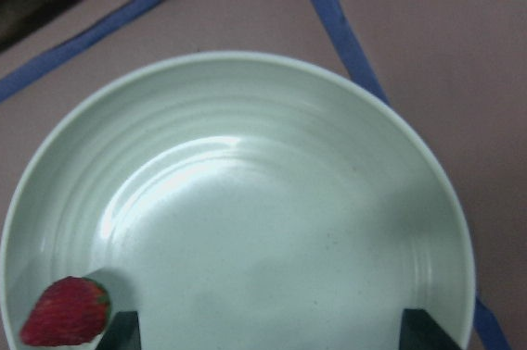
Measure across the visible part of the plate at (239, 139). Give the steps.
Real size ≈ 19.3 cm
Opposite edges: (0, 248), (471, 248)
Size in the image = 471 − 0 = 471 px
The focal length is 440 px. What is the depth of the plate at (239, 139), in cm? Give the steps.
Depth = focal length × real size ÷ size in the image = 440 × 19.3 ÷ 471 = 18.0 cm
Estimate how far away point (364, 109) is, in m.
0.169
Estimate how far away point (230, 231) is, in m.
0.197
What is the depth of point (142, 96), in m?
0.182
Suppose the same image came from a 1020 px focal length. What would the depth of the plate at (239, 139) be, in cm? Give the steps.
Depth = focal length × real size ÷ size in the image = 1020 × 19.3 ÷ 471 = 41.8 cm
